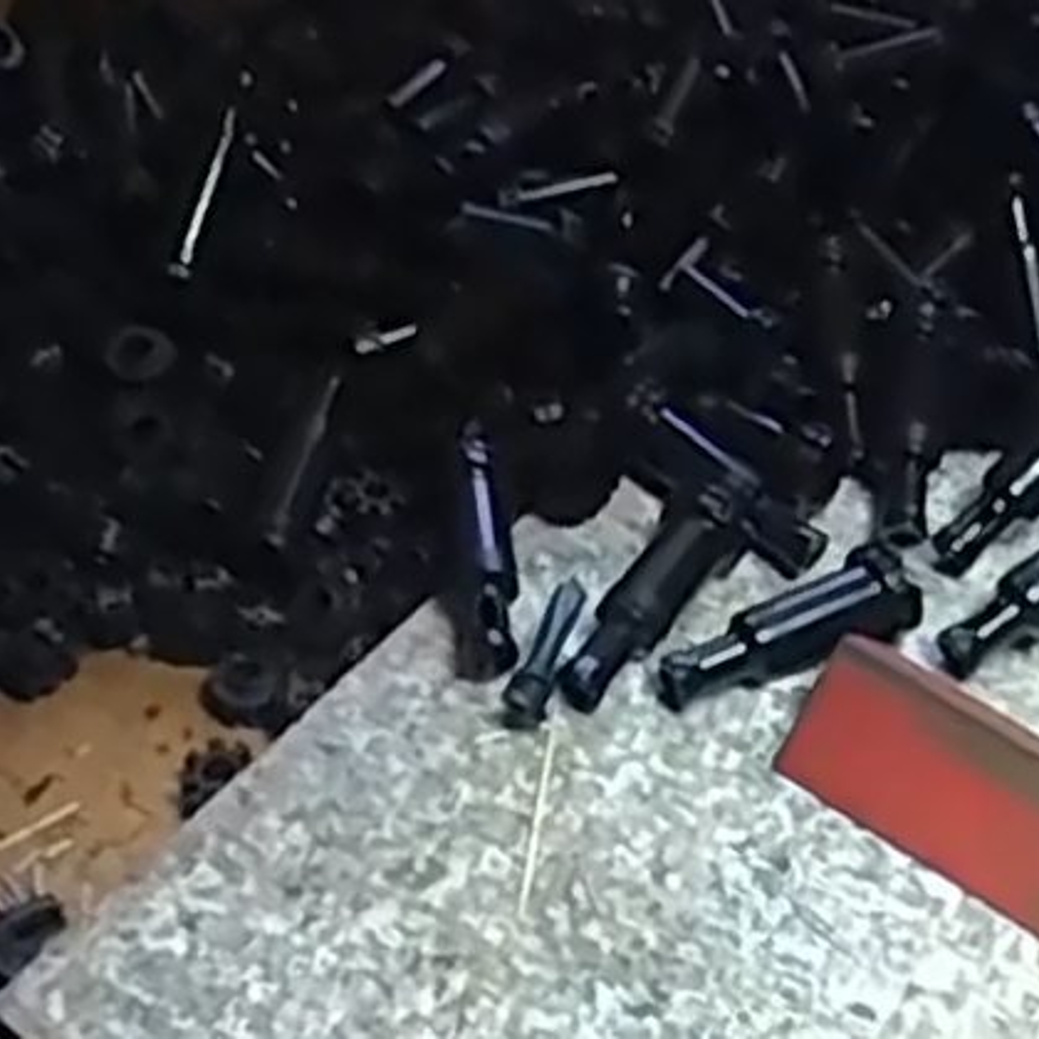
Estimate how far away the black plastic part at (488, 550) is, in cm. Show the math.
Edge pixels: (473, 421), (502, 674)
Actual size ≈ 6.5 cm
Size in pixels = √((502 − 473)² + (674 − 421)²) = 255 px
Focal length ≈ 1690 px
Depth = focal length × actual size ÷ size in pixels = 1690 × 6.5 ÷ 255 = 43.1 cm
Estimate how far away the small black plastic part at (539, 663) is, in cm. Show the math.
Edge pixels: (567, 579), (515, 730)
Actual size ≈ 3.9 cm
Size in pixels = √((567 − 515)² + (730 − 579)²) = 160 px
Depth = focal length × actual size ÷ size in pixels = 1690 × 3.9 ÷ 160 = 41.2 cm
